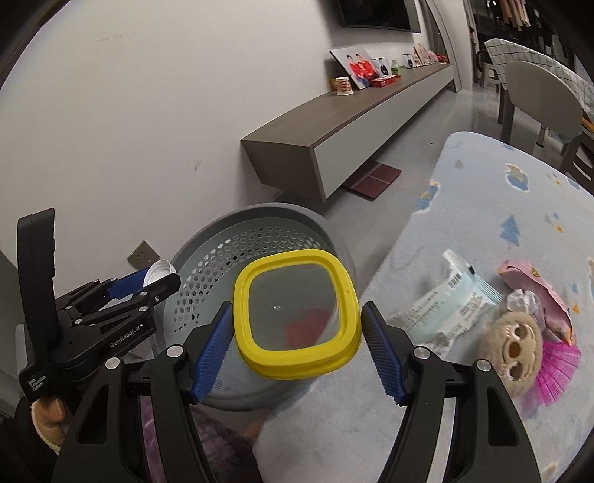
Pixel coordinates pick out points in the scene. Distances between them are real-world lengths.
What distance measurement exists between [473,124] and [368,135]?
4.541 feet

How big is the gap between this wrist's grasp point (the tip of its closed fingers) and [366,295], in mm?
108

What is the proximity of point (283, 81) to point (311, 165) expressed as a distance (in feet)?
1.51

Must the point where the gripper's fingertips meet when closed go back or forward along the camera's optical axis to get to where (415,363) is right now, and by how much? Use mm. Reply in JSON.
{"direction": "back", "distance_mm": 61}

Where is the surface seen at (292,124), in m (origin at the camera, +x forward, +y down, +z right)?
(0.686, -0.437, -0.019)

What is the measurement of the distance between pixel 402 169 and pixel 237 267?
0.97 meters

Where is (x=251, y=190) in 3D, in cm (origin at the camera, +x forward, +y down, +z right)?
(85.4, -24.7, -18.1)

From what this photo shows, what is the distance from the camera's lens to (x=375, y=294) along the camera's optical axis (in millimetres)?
213

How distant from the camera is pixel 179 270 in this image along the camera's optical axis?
1.011 feet

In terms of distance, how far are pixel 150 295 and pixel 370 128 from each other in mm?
842

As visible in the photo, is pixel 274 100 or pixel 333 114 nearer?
pixel 333 114

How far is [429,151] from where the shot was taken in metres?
1.04

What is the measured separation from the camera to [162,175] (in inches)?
22.80

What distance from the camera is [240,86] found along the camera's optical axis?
0.61 meters

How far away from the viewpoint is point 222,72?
1.778ft

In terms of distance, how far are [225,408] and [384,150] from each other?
130.7cm

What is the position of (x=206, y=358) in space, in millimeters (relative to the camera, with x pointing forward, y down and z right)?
(75, 40, -34)

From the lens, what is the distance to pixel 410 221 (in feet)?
0.84

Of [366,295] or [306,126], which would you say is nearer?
[366,295]

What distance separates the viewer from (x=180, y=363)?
2.65 inches

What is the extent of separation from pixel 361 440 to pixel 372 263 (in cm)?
64.8

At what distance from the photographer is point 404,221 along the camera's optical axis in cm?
80.8

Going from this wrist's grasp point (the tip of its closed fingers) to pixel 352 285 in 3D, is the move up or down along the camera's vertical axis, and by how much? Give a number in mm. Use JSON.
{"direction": "up", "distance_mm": 20}

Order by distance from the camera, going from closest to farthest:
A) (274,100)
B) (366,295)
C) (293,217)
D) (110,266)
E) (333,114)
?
1. (366,295)
2. (293,217)
3. (110,266)
4. (333,114)
5. (274,100)

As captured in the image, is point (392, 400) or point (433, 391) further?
point (392, 400)

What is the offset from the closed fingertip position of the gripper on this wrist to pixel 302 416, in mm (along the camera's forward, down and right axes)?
(30, 103, 2)

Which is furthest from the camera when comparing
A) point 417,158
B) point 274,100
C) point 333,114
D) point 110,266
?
point 417,158
